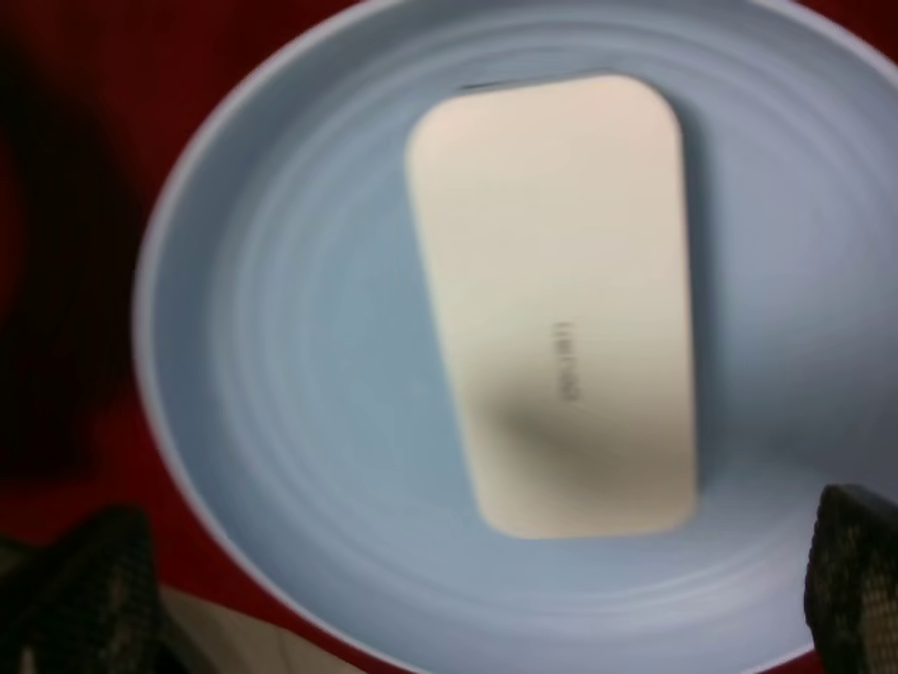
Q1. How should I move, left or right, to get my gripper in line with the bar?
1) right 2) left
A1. 1

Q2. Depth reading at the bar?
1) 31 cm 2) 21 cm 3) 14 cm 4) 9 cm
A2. 2

